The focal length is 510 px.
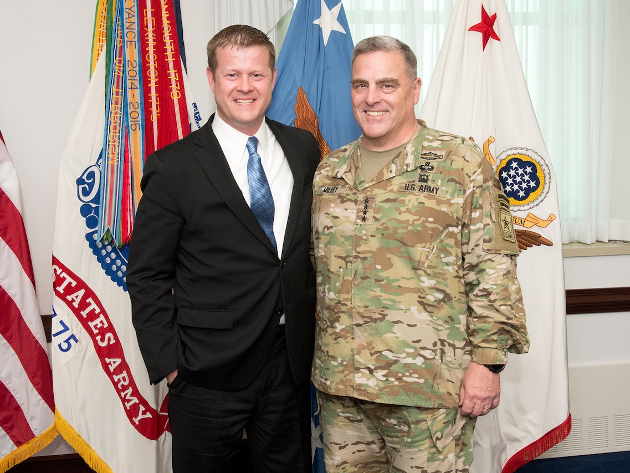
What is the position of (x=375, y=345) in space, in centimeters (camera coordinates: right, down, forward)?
(17, 30, 141)

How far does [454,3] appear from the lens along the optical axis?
2.27 m

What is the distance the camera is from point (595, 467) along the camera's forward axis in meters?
2.46

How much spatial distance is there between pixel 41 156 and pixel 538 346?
2.29m

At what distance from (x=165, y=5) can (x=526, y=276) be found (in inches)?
71.6

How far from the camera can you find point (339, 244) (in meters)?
1.46

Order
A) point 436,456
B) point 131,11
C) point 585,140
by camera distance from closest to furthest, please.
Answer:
1. point 436,456
2. point 131,11
3. point 585,140

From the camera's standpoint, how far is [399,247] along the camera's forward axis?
1403 mm

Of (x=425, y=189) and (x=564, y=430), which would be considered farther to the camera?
(x=564, y=430)

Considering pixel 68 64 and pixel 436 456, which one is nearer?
pixel 436 456

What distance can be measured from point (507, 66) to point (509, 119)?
0.22 m

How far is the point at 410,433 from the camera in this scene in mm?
1398

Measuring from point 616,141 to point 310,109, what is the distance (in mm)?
1600

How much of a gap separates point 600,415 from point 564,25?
6.38ft

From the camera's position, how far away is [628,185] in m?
2.54

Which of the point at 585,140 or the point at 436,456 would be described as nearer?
the point at 436,456

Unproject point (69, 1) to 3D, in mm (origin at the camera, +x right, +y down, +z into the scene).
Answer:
(-1059, -1013, 2183)

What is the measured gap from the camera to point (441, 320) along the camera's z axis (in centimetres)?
140

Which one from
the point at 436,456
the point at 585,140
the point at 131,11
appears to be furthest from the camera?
the point at 585,140

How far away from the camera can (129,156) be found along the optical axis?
1922 mm

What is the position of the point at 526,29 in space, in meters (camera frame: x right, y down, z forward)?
(1.02, -1.00, 2.45)

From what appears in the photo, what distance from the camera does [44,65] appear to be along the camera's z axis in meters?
2.18

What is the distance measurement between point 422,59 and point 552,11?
70 cm
